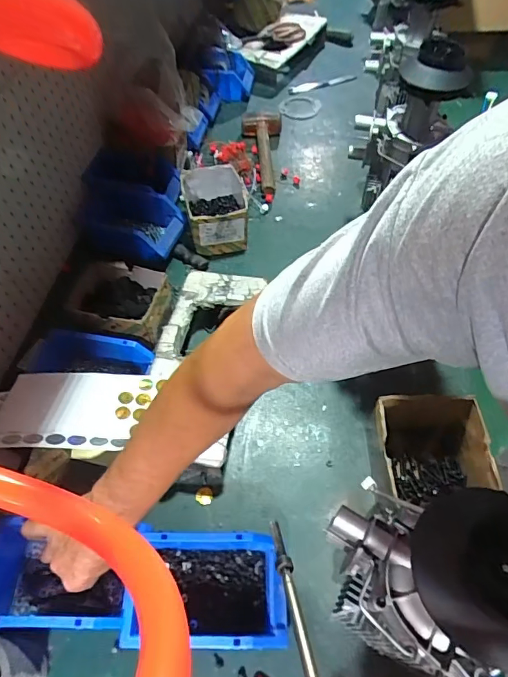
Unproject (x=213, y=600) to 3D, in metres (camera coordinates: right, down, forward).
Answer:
(-0.049, 0.314, 0.535)

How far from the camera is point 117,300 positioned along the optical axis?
767 mm

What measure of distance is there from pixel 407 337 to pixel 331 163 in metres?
0.904

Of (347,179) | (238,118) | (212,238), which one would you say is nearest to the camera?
(212,238)

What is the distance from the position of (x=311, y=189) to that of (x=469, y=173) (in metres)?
0.850

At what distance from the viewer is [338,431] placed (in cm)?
68.2

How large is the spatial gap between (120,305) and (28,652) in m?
0.484

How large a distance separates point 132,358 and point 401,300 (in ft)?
1.802

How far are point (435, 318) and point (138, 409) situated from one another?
479mm

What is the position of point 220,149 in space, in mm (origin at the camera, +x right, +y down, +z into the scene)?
(-82, -460, 1088)

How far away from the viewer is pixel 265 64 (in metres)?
1.294

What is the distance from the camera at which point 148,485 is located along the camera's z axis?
17.37 inches

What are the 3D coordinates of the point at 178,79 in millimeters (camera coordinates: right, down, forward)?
(-153, -529, 912)

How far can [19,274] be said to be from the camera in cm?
75.2

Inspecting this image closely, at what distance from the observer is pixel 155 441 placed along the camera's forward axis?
0.418 metres

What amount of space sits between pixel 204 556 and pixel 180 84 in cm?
88.1

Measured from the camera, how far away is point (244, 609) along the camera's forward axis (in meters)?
0.533

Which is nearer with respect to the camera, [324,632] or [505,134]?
[505,134]

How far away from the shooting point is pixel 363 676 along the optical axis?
50.6 cm

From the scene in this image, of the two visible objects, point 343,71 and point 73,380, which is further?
point 343,71

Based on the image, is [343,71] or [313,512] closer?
[313,512]

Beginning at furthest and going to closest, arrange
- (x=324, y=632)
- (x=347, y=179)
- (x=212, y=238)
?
(x=347, y=179)
(x=212, y=238)
(x=324, y=632)

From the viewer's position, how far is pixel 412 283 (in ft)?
0.760
